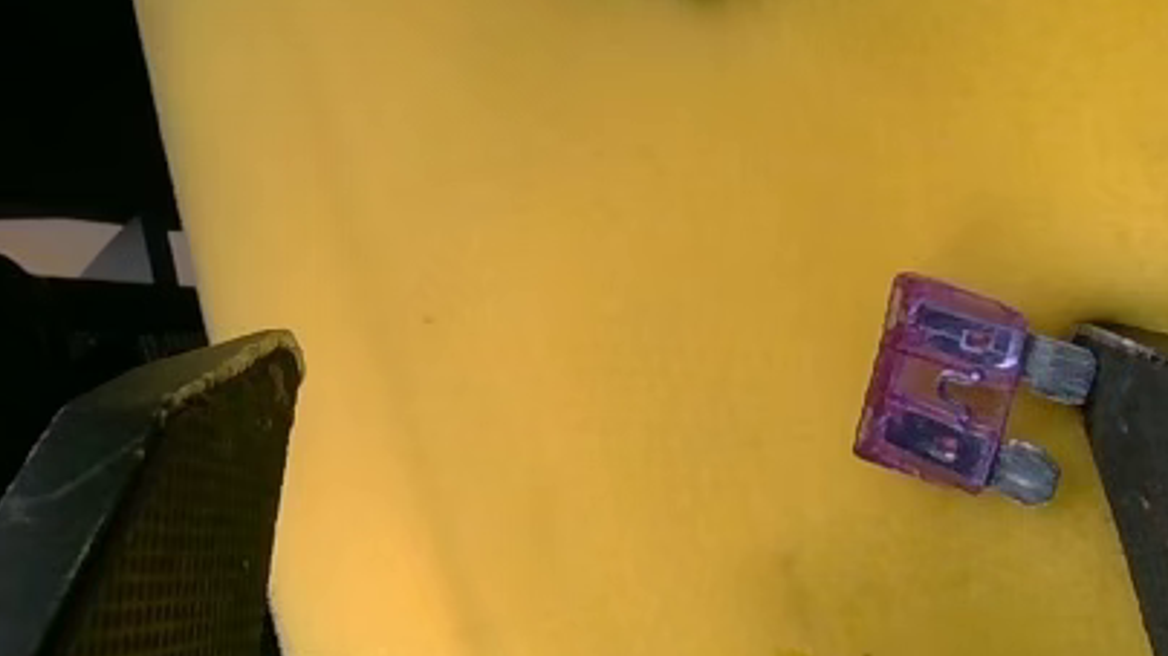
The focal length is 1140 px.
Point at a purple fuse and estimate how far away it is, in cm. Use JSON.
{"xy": [955, 388], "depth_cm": 9.7}
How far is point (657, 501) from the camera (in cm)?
13.0
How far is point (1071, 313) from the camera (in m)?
0.099
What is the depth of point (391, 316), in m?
0.172
